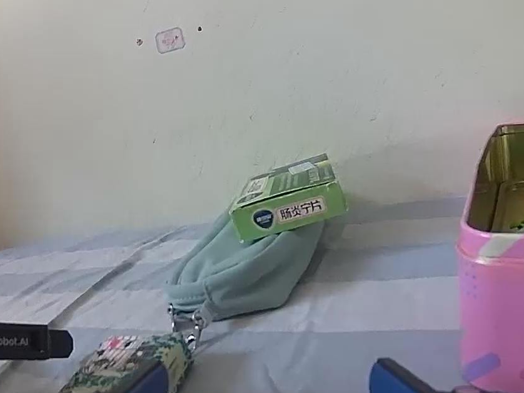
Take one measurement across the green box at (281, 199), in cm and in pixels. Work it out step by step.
True span ≈ 7.9 cm
Edges: (230, 216), (338, 182)
Apparent span = √((338 − 230)² + (216 − 182)²) = 113 px
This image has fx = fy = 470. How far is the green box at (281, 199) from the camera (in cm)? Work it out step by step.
Depth = focal length × true span ÷ apparent span = 470 × 7.9 ÷ 113 = 32.9 cm
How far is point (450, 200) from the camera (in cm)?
42.7
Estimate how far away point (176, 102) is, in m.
0.49
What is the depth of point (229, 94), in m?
0.47
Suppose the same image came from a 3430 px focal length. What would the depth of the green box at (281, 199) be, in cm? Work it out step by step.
Depth = focal length × true span ÷ apparent span = 3430 × 7.9 ÷ 113 = 239.8 cm
